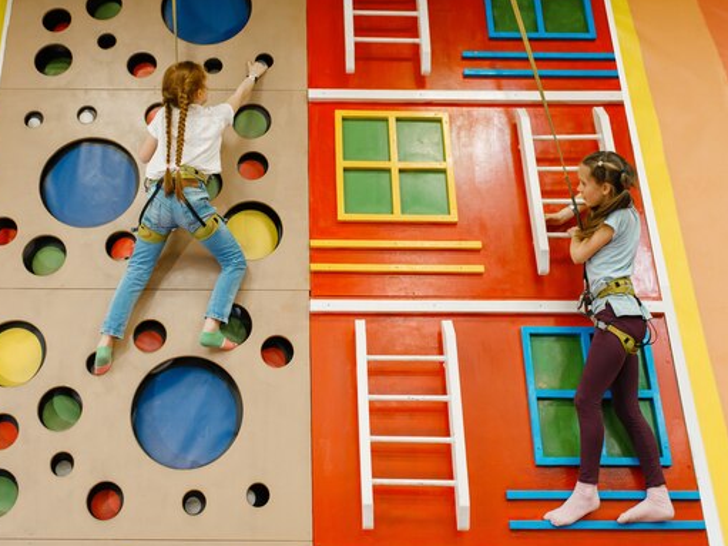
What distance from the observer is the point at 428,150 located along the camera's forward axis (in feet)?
10.2

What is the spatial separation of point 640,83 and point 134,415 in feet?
8.02

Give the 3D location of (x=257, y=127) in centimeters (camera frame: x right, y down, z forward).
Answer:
(-44, -59, 313)

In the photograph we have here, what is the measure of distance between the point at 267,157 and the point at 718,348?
1832 mm

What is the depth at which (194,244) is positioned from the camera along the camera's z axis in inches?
115

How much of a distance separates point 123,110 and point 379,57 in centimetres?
109

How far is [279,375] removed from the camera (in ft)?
8.96

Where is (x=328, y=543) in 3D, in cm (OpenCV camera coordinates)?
(-12, 89, 254)

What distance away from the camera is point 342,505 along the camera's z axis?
2.59 m

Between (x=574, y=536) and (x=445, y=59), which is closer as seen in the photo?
(x=574, y=536)

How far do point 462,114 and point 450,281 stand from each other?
0.74m

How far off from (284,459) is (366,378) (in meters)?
0.39

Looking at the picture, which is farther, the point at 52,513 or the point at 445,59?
the point at 445,59

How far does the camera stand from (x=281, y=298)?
9.30 ft

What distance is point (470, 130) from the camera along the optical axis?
10.4 ft

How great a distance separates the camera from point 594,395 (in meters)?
2.64

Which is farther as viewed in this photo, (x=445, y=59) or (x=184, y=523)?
(x=445, y=59)

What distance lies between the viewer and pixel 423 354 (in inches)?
111

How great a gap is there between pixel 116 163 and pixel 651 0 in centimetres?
245

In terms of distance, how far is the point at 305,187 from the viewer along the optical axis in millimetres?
2995

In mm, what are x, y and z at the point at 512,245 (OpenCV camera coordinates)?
(567, -104, 2983)
